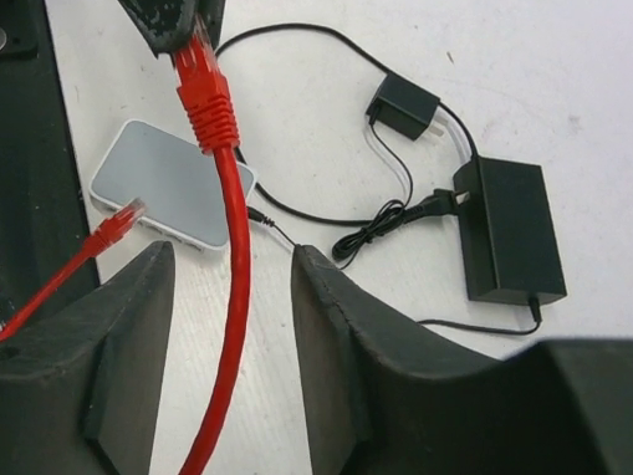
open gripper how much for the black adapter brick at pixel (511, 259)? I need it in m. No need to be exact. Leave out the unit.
0.07

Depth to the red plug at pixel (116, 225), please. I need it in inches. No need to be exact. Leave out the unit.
14

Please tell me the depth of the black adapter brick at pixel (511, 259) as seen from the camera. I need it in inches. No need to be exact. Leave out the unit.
15

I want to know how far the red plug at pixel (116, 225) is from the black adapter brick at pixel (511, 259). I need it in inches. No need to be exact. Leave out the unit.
11

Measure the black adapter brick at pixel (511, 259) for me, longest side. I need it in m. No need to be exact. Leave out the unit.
0.11

